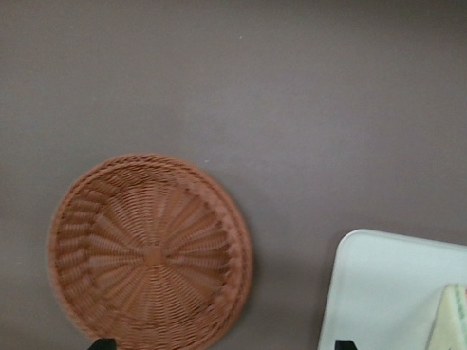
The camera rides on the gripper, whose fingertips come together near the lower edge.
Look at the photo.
Input: In the approach direction, what's the distance between the fingertips and the basket at (150,254)?
Output: 38.4 cm in the pointing direction.
Input: How far left or right of the fingertips is the basket at (150,254)?
Output: That's 14.4 cm to the left.
Input: How far is the tray at (377,307) displaced sideways from the gripper fingers?
Output: 19.3 cm to the right, roughly.
